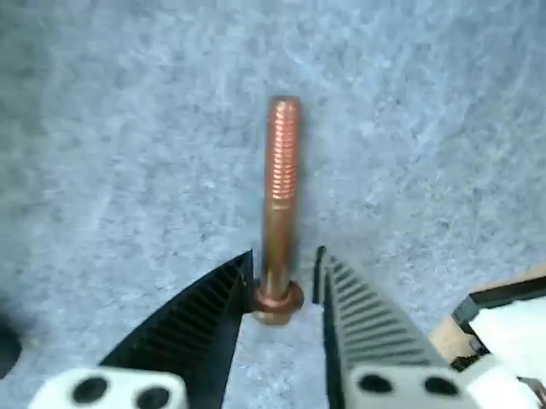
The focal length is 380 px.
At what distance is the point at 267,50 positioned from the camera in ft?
0.31

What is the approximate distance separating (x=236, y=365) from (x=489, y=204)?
0.377 ft

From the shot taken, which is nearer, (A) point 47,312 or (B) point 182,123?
(B) point 182,123

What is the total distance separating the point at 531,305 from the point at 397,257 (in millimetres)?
68

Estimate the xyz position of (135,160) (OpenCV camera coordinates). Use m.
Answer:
(-0.038, -0.012, 0.105)

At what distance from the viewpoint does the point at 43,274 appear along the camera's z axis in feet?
0.40

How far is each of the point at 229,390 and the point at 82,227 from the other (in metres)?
0.10

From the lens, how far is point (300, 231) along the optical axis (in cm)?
12.8

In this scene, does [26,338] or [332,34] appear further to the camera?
[26,338]

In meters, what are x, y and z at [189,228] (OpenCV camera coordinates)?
(-0.026, 0.008, 0.120)

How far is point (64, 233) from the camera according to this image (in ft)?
0.37

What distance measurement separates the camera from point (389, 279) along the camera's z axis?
147mm

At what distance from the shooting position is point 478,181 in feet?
0.42

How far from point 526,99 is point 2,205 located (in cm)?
15.4

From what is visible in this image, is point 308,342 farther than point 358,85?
Yes

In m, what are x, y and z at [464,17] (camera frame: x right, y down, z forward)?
(0.049, -0.048, 0.099)

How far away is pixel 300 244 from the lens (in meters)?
0.13

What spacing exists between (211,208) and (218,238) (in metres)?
0.01

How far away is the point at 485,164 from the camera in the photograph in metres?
0.12

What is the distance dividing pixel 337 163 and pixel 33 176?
8.5 cm

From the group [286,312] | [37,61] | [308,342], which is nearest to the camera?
[37,61]

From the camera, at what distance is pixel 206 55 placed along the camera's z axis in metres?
0.09

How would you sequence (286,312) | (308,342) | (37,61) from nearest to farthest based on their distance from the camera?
1. (37,61)
2. (286,312)
3. (308,342)
